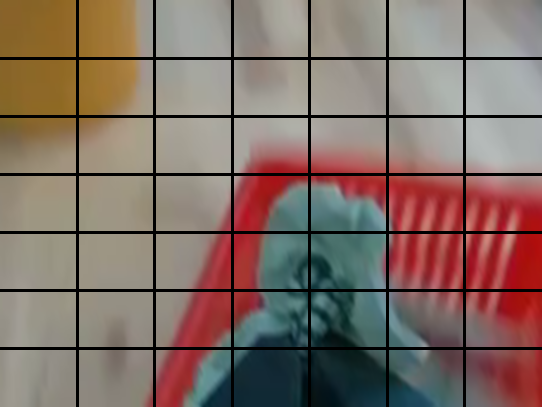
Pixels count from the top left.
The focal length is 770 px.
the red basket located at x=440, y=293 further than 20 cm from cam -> yes
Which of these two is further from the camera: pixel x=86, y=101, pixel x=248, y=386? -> pixel x=86, y=101
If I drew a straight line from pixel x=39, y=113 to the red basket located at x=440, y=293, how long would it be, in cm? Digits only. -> 20.9
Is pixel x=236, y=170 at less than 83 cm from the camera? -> yes
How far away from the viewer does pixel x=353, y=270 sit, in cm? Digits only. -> 11.3
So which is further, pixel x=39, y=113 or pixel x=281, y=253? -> pixel x=39, y=113
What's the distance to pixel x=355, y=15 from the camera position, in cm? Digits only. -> 48.7
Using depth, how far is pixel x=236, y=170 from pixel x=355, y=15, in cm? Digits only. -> 17.4
